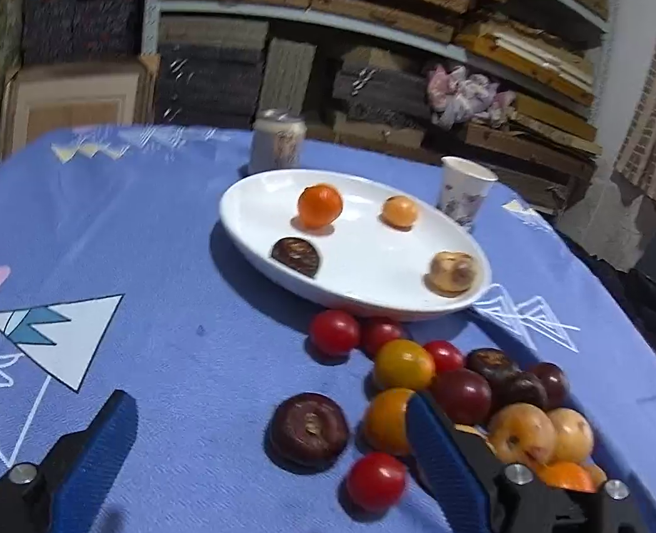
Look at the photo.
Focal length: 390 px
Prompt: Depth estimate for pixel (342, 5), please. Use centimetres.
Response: That's 113.7 centimetres.

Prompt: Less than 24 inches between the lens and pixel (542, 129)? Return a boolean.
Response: False

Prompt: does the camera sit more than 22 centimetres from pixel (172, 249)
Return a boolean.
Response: True

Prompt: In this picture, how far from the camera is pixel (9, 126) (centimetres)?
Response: Estimated at 102.6 centimetres.

